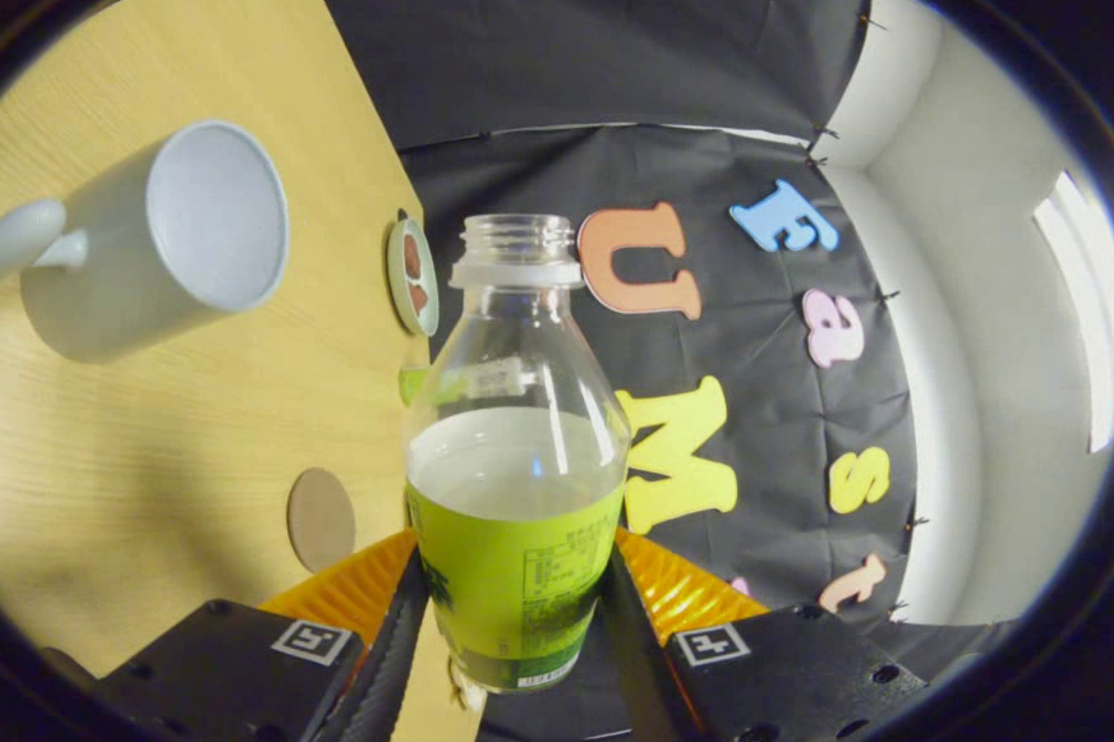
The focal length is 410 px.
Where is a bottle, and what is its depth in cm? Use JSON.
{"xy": [516, 420], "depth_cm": 9.1}
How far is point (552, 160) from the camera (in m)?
0.854
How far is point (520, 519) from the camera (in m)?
0.086
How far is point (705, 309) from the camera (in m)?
0.817
